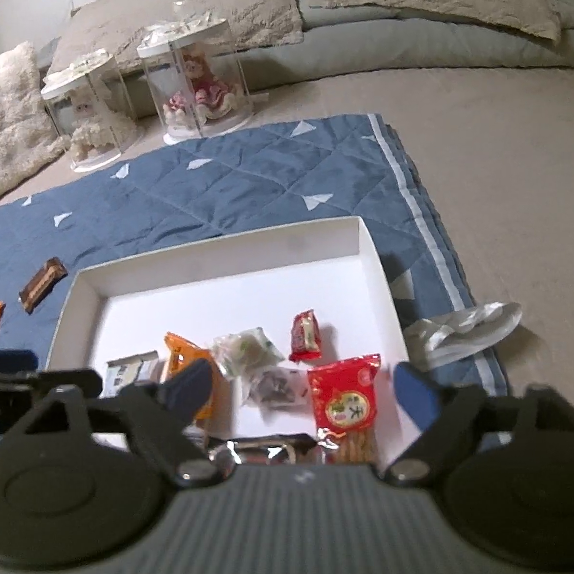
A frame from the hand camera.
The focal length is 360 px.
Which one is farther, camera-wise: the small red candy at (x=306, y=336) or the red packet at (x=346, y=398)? the small red candy
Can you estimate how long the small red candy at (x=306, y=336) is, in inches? 1.7 in or so.
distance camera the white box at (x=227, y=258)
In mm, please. Roughly 365 mm from the viewpoint.
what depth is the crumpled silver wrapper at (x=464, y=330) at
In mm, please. The depth is 280 mm.
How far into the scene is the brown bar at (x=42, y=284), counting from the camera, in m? About 0.419 m.
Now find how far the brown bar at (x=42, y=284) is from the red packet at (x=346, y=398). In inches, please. I get 17.8 in.
